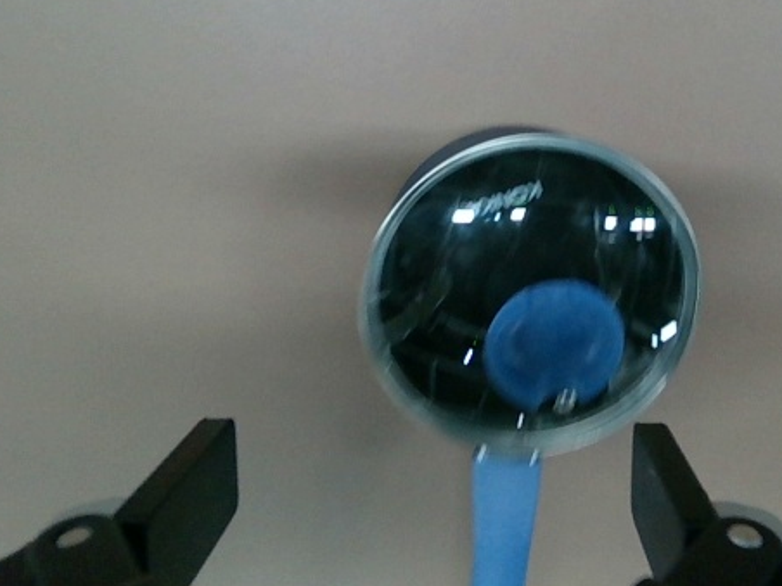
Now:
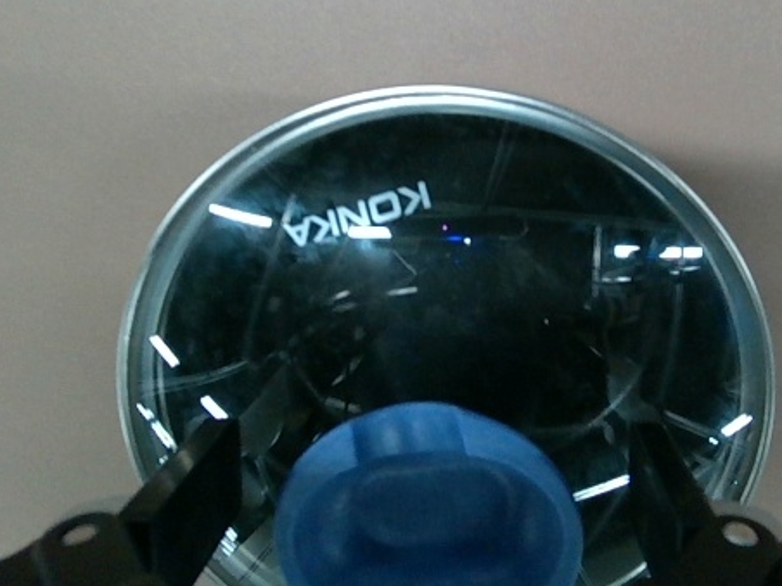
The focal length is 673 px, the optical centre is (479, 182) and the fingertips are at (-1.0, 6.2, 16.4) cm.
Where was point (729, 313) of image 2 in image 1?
[679, 251]
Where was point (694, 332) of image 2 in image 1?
[659, 264]
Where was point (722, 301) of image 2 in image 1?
[675, 245]
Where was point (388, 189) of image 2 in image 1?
[518, 185]
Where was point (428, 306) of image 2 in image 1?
[536, 248]
